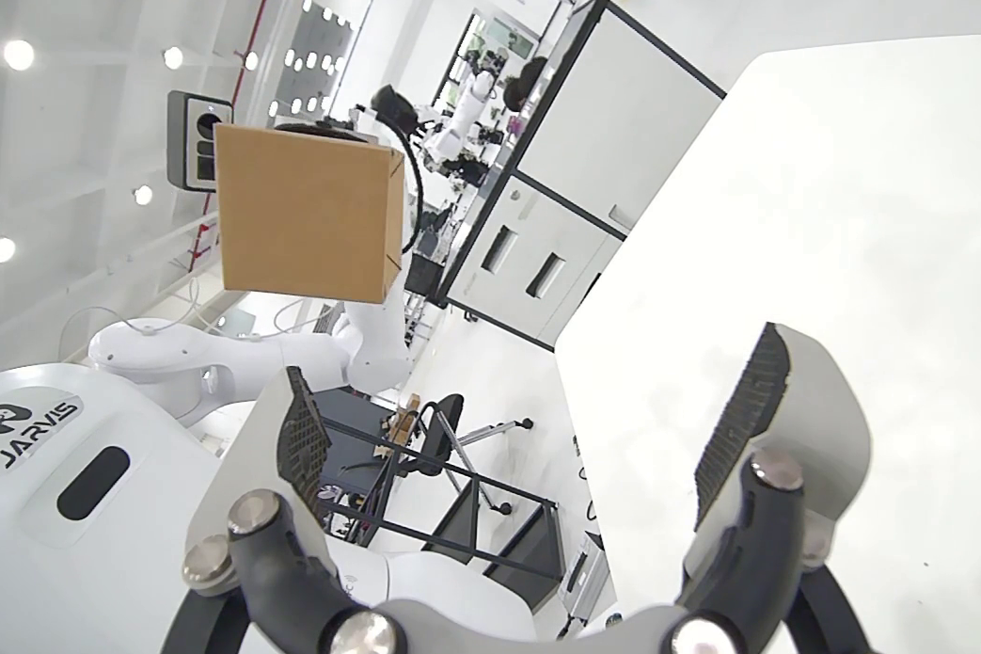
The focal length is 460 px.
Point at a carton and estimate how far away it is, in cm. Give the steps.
Position in the image: (309, 215)
Endpoints: (297, 294), (313, 135)
Span in the image = sqrt((313 - 297)^2 + (294 - 135)^2) = 160 px
True span: about 7.8 cm
Depth = focal length * true span / span in the image = 460 * 7.8 / 160 = 22.4 cm
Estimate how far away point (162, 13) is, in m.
4.56
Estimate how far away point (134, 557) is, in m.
0.32
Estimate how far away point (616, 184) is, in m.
1.00
